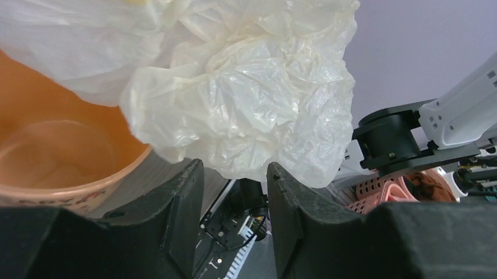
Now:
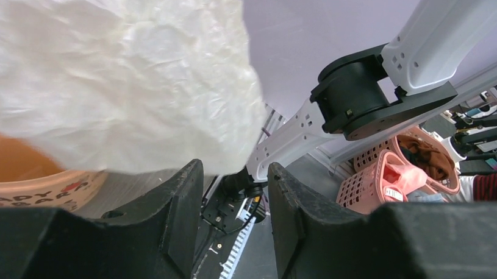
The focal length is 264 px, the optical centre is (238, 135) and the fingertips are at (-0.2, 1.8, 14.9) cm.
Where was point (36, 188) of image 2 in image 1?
[62, 195]
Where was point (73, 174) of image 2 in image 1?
[98, 185]
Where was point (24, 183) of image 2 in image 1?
[53, 191]
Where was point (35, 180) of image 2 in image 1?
[65, 188]
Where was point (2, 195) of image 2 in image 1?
[29, 199]
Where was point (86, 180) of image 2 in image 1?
[106, 188]
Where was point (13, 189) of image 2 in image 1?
[42, 195]
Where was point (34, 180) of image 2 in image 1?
[64, 189]
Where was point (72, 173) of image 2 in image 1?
[99, 184]
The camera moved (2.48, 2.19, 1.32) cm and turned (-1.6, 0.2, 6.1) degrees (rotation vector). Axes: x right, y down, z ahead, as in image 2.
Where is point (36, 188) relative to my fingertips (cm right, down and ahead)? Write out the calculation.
Same point in image 1: (62, 195)
Lens distortion: small
With the camera's turn undone = (62, 195) rotated by (1.6, -0.2, -6.1) degrees = (69, 206)
Parallax in x = 69 - 36 = 33 px
Pixels from centre = 69 - 238 = -169 px
Depth = (focal length × move right - pixels from centre × move ahead) / parallax = (264 × 2.48 - (-169) × 1.32) / 33 = (654.72 - (-223.08)) / 33 = 877.8 / 33 = 26.6 cm
Right of the camera ≈ -20.7 cm
Down from the camera ≈ 5.4 cm
Offset = (right, down, depth) - fingertips = (-20.7, 5.4, 26.6) - (-0.2, 1.8, 14.9) = (-20.5, 3.6, 11.7) cm
Between the fingers? no
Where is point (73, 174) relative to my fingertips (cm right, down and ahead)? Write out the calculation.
Same point in image 1: (98, 185)
Lens distortion: small
With the camera's turn undone = (98, 185) rotated by (1.6, -0.2, -6.1) degrees = (103, 192)
Parallax in x = 103 - 73 = 30 px
Pixels from centre = 103 - 238 = -135 px
Depth = (focal length × move right - pixels from centre × move ahead) / parallax = (264 × 2.48 - (-135) × 1.32) / 30 = (654.72 - (-178.2)) / 30 = 832.92 / 30 = 27.8 cm
Right of the camera ≈ -17.6 cm
Down from the camera ≈ 4.1 cm
Offset = (right, down, depth) - fingertips = (-17.6, 4.1, 27.8) - (-0.2, 1.8, 14.9) = (-17.4, 2.3, 12.9) cm
Between the fingers? no
